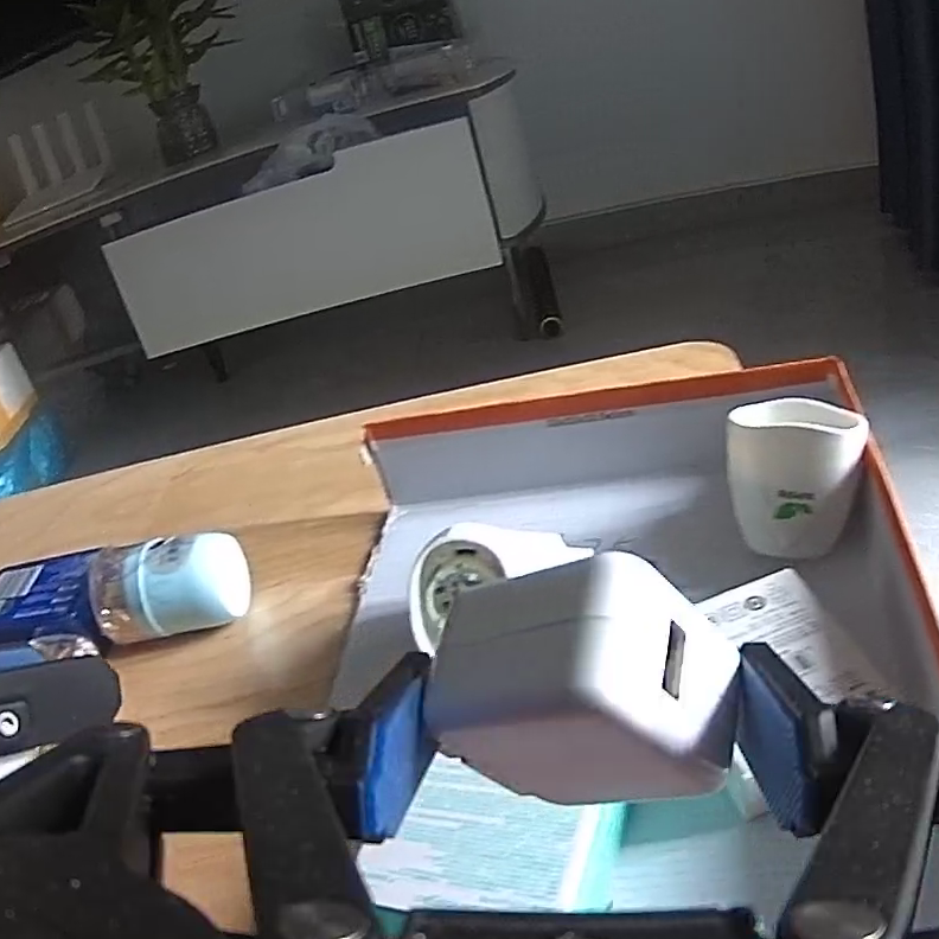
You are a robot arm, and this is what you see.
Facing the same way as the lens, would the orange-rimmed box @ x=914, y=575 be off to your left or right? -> Right.
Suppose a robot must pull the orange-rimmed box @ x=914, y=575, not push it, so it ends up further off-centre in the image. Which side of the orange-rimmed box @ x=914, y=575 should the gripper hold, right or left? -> Right.
